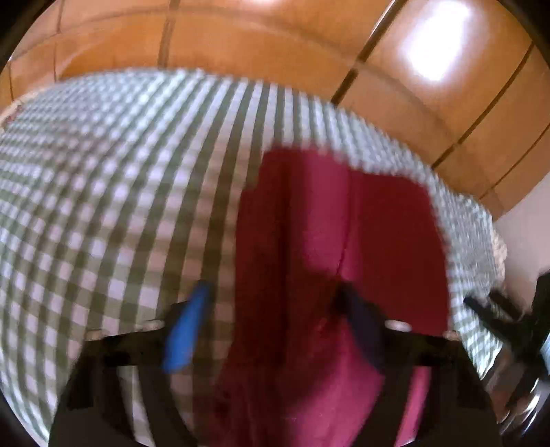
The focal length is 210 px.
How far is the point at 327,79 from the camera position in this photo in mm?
357

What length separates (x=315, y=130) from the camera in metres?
0.322

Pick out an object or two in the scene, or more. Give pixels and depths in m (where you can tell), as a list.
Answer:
- green-and-white checked cloth [103, 172]: 0.169 m
- dark red garment [309, 224]
- orange tiled floor [275, 34]

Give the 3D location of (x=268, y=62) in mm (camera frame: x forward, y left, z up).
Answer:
(330, 14, 335)

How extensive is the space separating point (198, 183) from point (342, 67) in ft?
1.246

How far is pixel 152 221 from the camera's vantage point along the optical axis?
16.7cm

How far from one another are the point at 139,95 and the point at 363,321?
15.71 inches

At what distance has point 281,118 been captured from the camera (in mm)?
309

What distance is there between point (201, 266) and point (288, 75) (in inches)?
15.99

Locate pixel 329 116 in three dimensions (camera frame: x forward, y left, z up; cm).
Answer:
(35.8, -10.5, 21.7)

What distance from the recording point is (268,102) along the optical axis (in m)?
0.321

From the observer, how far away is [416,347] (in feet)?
0.195

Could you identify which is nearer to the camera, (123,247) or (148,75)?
(123,247)

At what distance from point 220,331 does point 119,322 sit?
0.081 meters

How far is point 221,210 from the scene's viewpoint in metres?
0.199

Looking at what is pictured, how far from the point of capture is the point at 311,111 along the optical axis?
34.6 centimetres

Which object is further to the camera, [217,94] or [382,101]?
[382,101]
